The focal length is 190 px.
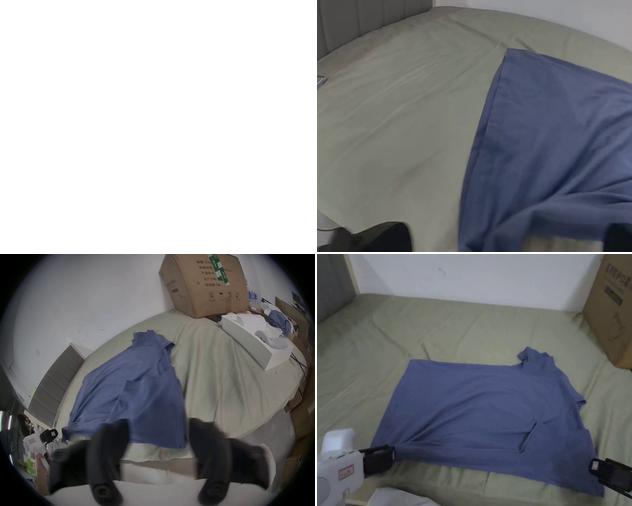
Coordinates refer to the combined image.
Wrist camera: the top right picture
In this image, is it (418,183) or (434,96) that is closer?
(418,183)

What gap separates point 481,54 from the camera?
44.7 cm

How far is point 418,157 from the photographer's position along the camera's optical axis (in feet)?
0.717

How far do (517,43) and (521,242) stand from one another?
546 mm

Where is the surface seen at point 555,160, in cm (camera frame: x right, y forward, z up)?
(10.0, 21.5, -4.3)

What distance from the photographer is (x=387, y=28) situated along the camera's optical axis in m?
0.655

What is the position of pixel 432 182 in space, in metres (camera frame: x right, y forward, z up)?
(-0.047, 0.195, -0.061)

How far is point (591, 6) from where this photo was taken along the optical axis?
806 millimetres

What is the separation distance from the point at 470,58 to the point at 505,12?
0.798 meters

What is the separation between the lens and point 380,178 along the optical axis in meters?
0.195

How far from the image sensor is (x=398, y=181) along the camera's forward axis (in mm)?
194

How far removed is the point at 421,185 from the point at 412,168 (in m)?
0.025

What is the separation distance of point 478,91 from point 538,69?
0.170 m

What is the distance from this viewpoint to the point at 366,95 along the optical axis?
31.3 cm

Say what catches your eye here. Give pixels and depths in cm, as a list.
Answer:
- shirt (586,156): 21.8 cm

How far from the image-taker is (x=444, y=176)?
20.1 cm

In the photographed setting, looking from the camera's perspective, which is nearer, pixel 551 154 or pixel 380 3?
pixel 551 154

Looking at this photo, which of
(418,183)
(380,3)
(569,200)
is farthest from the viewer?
(380,3)
